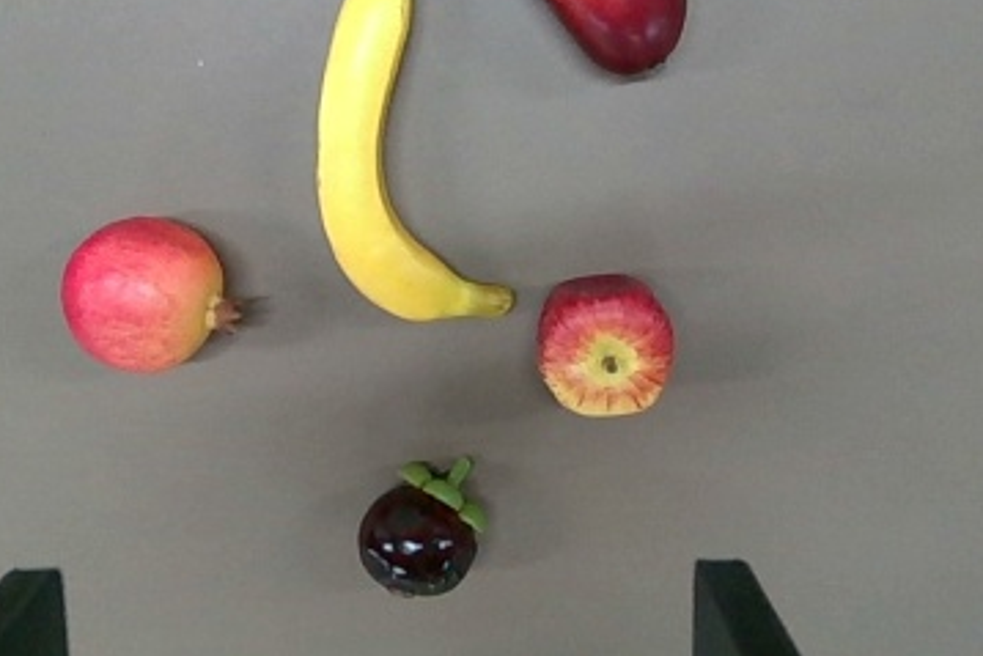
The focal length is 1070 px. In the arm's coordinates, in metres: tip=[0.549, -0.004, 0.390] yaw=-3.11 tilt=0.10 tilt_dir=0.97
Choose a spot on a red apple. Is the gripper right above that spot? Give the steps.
Red apple: pixel (605, 341)
Where the gripper would land: (479, 178)
Offset right in the image ≈ 0.062 m
Offset up in the image ≈ -0.068 m
Image right, in the arm's axes = (cos(yaw), sin(yaw)) = (cos(-3.11), sin(-3.11)) = (-1.000, -0.032)
Image up, in the arm's axes = (-sin(yaw), cos(yaw)) = (0.032, -1.000)
Move = offset right × image right + offset up × image up = 0.062 × (-1.000, -0.032) + (-0.068) × (0.032, -1.000) = (-0.064, 0.066) m
Goal = tip + move = (0.549, -0.004) + (-0.064, 0.066) = (0.485, 0.062) m
Distance to move = √((-0.064)² + 0.066²) = 0.092 m
Lined up (within 0.02 m)? 0.092 ≥ 0.02, so no
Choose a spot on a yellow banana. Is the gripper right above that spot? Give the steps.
Yellow banana: pixel (394, 270)
Where the gripper would land: (479, 178)
Offset right in the image ≈ -0.041 m
Offset up in the image ≈ -0.041 m
Image right, in the arm's axes = (cos(yaw), sin(yaw)) = (cos(-3.11), sin(-3.11)) = (-1.000, -0.032)
Image up, in the arm's axes = (-sin(yaw), cos(yaw)) = (0.032, -1.000)
Move = offset right × image right + offset up × image up = -0.041 × (-1.000, -0.032) + (-0.041) × (0.032, -1.000) = (0.040, 0.042) m
Goal = tip + move = (0.549, -0.004) + (0.040, 0.042) = (0.589, 0.038) m
Distance to move = √(0.040² + 0.042²) = 0.058 m
Lined up (within 0.02 m)? 0.058 ≥ 0.02, so no
